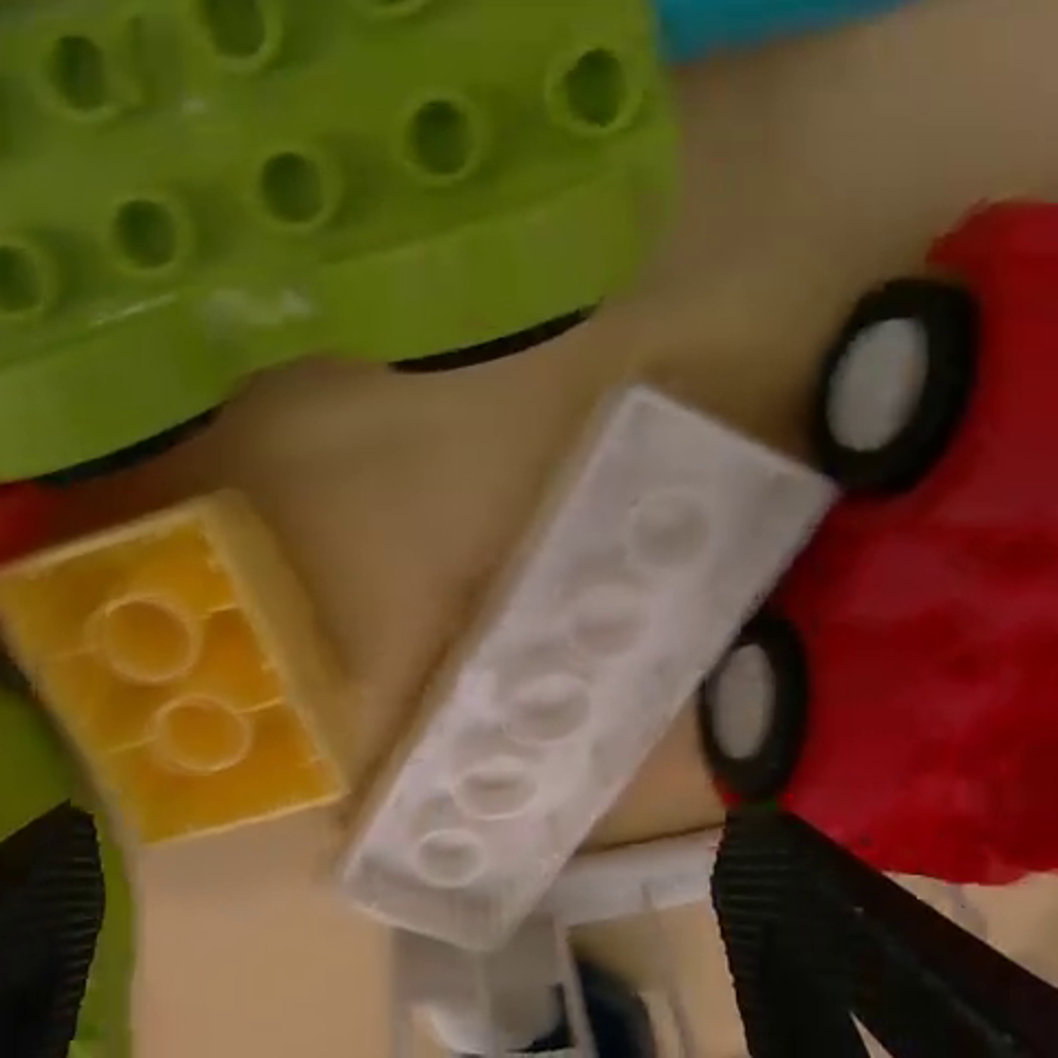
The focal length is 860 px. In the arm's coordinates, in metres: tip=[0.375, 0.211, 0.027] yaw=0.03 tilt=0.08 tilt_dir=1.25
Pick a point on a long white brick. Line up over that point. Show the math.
Long white brick: at (576, 664)
Spot straight below the gripper: (402, 634)
Gap right in the image ≈ 0.026 m
Gap up in the image ≈ 0.003 m
Image right, in the arm's axes = (cos(yaw), sin(yaw)) = (cos(0.03), sin(0.03)) = (1.000, 0.030)
Image up, in the arm's axes = (-sin(yaw), cos(yaw)) = (-0.030, 1.000)
Move = gap right × image right + gap up × image up = 0.026 × (1.000, 0.030) + 0.003 × (-0.030, 1.000) = (0.026, 0.004) m
New position = tip + move = (0.375, 0.211) + (0.026, 0.004) = (0.401, 0.215) m
Length of the move = √(0.026² + 0.004²) = 0.026 m
Lined up to begin with (within 0.02 m)? 0.026 ≥ 0.02, so no
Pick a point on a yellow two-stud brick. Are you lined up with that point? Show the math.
Yellow two-stud brick: at (173, 664)
Spot straight below the gripper: (402, 634)
Gap right in the image ≈ -0.031 m
Gap up in the image ≈ 0.009 m (measured parallel to the ground, though from here the point appears below the landing spot)
Image right, in the arm's axes = (cos(yaw), sin(yaw)) = (cos(0.03), sin(0.03)) = (1.000, 0.030)
Image up, in the arm's axes = (-sin(yaw), cos(yaw)) = (-0.030, 1.000)
Move = gap right × image right + gap up × image up = -0.031 × (1.000, 0.030) + 0.009 × (-0.030, 1.000) = (-0.031, 0.008) m
New position = tip + move = (0.375, 0.211) + (-0.031, 0.008) = (0.344, 0.219) m
Length of the move = √((-0.031)² + 0.008²) = 0.032 m
Lined up (within 0.02 m)? 0.032 ≥ 0.02, so no
